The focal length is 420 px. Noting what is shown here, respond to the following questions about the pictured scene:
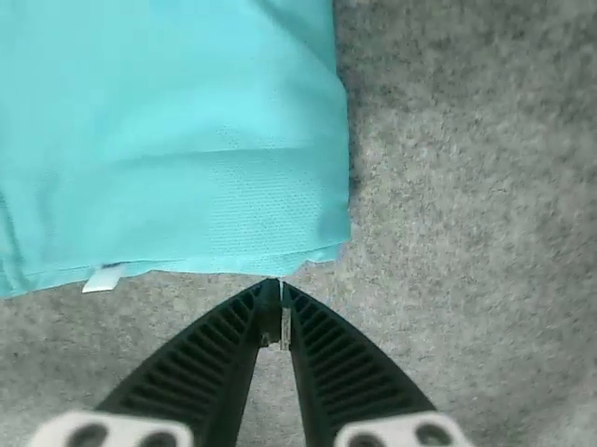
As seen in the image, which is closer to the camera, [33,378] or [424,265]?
[424,265]

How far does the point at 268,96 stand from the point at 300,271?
0.089 metres

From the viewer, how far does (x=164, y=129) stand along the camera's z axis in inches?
6.57

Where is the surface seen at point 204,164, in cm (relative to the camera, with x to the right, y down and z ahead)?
(-4.0, -2.3, 16.2)

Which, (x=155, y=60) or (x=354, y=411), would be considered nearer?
(x=354, y=411)

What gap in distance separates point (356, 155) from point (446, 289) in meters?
0.082

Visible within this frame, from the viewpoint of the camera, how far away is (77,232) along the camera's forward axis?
193 mm

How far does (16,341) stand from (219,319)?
187 millimetres

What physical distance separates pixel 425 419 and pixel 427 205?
12.7 cm

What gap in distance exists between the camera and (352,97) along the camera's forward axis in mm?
172

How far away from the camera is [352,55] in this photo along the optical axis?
0.541ft

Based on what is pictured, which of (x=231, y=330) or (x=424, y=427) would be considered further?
(x=231, y=330)

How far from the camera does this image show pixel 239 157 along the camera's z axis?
159 mm

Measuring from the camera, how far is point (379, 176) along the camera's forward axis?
185 millimetres

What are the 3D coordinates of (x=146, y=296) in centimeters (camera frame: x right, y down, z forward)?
(-8.2, 3.7, 21.6)

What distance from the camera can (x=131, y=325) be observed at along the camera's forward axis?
0.734ft

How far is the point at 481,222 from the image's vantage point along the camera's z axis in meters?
0.193
